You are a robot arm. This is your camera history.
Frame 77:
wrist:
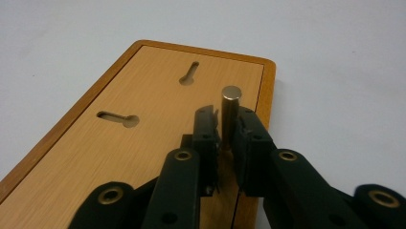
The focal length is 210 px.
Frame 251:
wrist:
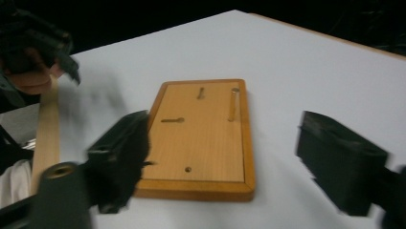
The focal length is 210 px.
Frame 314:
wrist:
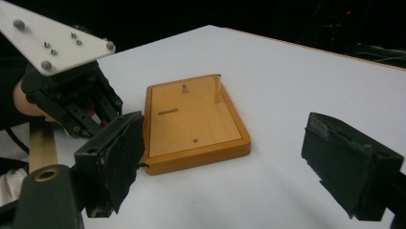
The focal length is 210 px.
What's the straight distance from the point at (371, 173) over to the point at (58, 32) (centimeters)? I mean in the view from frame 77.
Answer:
31.7 centimetres.
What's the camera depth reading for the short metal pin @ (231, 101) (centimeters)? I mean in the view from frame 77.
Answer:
7.9 centimetres.
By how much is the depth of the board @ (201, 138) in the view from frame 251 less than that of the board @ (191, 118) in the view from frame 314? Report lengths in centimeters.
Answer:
4.8 centimetres.
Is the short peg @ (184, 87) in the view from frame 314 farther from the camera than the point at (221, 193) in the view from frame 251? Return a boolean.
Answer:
True
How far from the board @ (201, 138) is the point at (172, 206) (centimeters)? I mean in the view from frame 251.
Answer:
7.0 centimetres.
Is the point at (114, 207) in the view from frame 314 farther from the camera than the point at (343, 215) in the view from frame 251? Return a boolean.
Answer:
False
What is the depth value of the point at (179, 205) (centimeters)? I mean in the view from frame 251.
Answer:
18.7 centimetres.
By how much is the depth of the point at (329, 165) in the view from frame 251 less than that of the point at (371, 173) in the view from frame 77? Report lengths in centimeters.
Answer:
4.9 centimetres.
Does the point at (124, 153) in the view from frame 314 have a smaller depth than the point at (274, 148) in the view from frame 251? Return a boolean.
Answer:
True
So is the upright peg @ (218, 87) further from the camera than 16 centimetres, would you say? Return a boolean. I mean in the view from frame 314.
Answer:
True
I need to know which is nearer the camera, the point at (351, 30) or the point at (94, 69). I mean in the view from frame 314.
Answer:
The point at (94, 69).
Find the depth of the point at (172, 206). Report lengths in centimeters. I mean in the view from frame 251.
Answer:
18.7 centimetres.
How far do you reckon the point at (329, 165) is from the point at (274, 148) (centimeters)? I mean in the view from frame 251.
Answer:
15.2 centimetres.
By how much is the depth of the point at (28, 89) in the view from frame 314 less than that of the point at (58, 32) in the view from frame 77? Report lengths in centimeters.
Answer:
4.7 centimetres.
